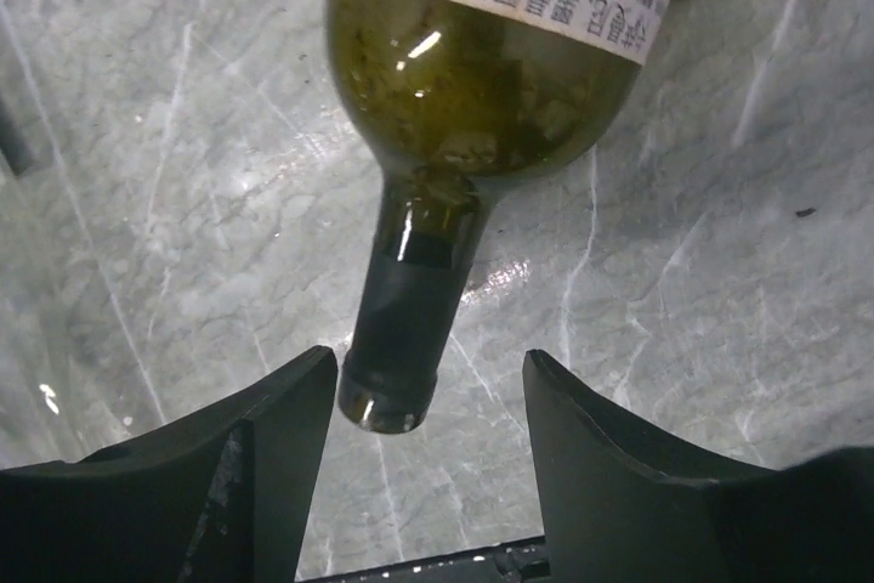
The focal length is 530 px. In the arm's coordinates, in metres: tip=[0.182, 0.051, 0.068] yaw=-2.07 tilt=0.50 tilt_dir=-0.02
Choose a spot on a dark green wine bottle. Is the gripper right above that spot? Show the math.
Dark green wine bottle: at (481, 85)
Where the gripper would land: (429, 349)
Offset right in the image ≈ 0.015 m
Offset up in the image ≈ 0.072 m
Image right, in the arm's axes = (cos(yaw), sin(yaw)) = (cos(-2.07), sin(-2.07)) = (-0.479, -0.878)
Image up, in the arm's axes = (-sin(yaw), cos(yaw)) = (0.878, -0.479)
Move = offset right × image right + offset up × image up = 0.015 × (-0.479, -0.878) + 0.072 × (0.878, -0.479) = (0.056, -0.048) m
Goal = tip + move = (0.182, 0.051) + (0.056, -0.048) = (0.238, 0.003) m
Length of the move = √(0.056² + (-0.048)²) = 0.074 m
Lined up (within 0.02 m)? 0.074 ≥ 0.02, so no
